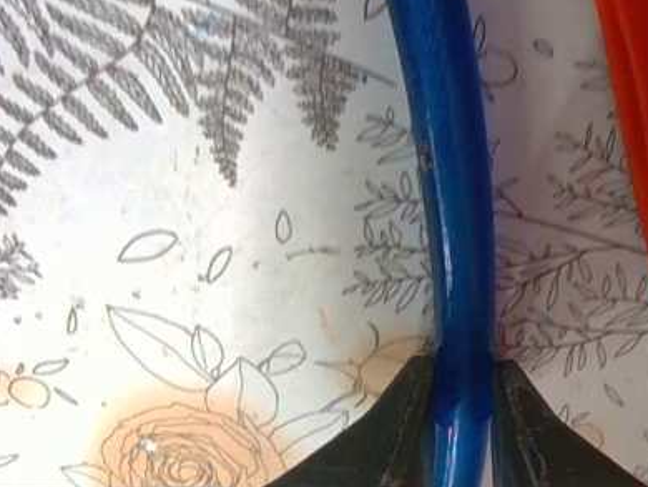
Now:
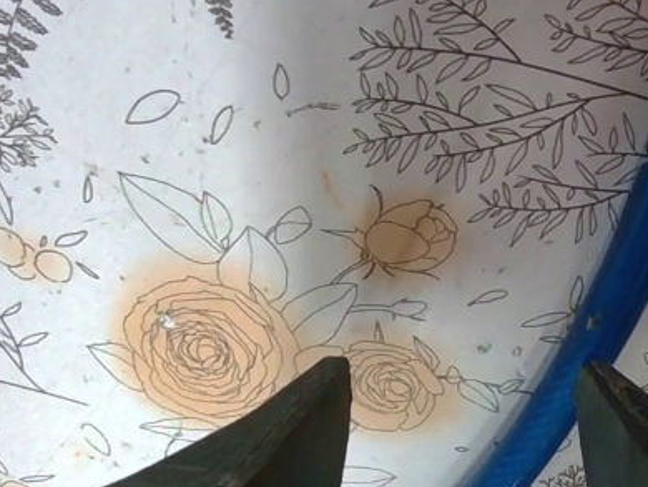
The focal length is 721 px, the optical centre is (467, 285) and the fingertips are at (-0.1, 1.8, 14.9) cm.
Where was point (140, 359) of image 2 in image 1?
[117, 480]
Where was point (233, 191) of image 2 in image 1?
[227, 326]
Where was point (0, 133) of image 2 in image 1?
out of view
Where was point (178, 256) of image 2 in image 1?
[164, 384]
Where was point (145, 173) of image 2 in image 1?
[135, 307]
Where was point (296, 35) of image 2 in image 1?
[302, 185]
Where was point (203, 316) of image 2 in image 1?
[187, 440]
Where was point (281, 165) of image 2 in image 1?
[278, 302]
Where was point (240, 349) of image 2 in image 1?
[223, 470]
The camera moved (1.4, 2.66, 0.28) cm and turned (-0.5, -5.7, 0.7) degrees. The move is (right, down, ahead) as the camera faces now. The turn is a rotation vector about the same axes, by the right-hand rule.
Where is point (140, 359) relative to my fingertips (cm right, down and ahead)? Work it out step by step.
Same point in image 1: (117, 480)
Lens distortion: small
Without the rotation = (117, 480) rotated by (0.5, 5.7, -0.7) degrees = (205, 469)
Parallax in y = 469 - 359 = 110 px
Pixels from centre = 469 - 285 = 184 px
Depth = (focal length * move down - pixels from centre * move ahead) / parallax = (721 * 2.66 - 184 * 0.28) / 110 = (1917.86 - 51.52) / 110 = 1866.34 / 110 = 17.0 cm
Right of the camera = (x - centre x) * depth / focal length = (140 - 467) * 17.0 / 721 = -7.7 cm
Down from the camera = (y - centre y) * depth / focal length = (359 - 285) * 17.0 / 721 = 1.7 cm
From the fingertips = (right, down, depth) - fingertips = (-7.7, 1.7, 17.0) - (-0.1, 1.8, 14.9) = (-7.6, -0.1, 2.1) cm
Between the fingers? no
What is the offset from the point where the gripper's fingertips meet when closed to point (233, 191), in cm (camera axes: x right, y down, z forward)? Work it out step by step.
Same point in image 1: (227, 326)
Lens distortion: small
Without the rotation = (227, 326) rotated by (0.5, 5.7, -0.7) degrees = (305, 321)
Parallax in y = 321 - 191 = 130 px
Pixels from centre = 321 - 285 = 36 px
Depth = (focal length * move down - pixels from centre * move ahead) / parallax = (721 * 2.66 - 36 * 0.28) / 130 = (1917.86 - 10.08) / 130 = 1907.78 / 130 = 14.7 cm
Right of the camera = (x - centre x) * depth / focal length = (233 - 467) * 14.7 / 721 = -4.8 cm
Down from the camera = (y - centre y) * depth / focal length = (191 - 285) * 14.7 / 721 = -1.9 cm
From the fingertips = (right, down, depth) - fingertips = (-4.8, -1.9, 14.7) - (-0.1, 1.8, 14.9) = (-4.7, -3.7, -0.2) cm
Between the fingers? no
